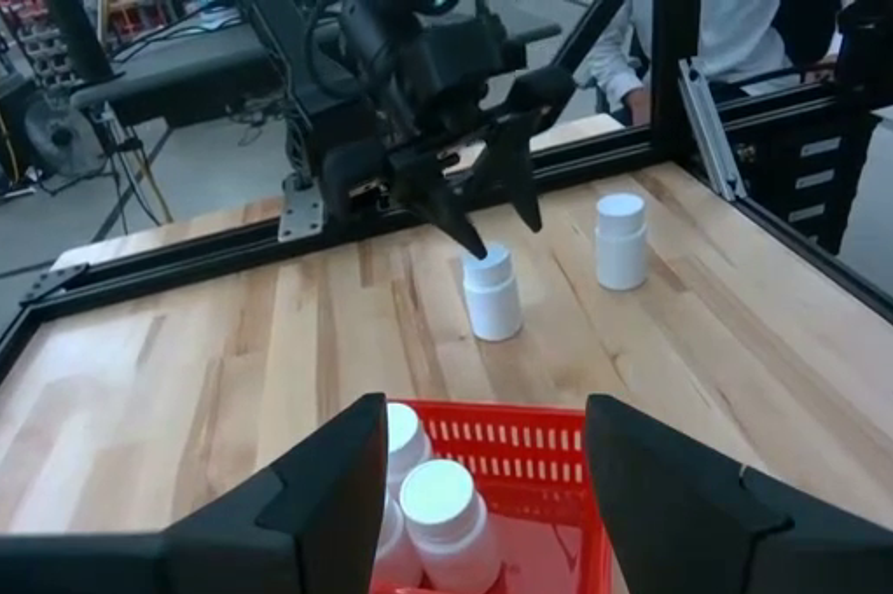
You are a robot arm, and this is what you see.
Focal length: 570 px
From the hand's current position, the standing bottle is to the right.
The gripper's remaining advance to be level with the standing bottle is 0.36 m.
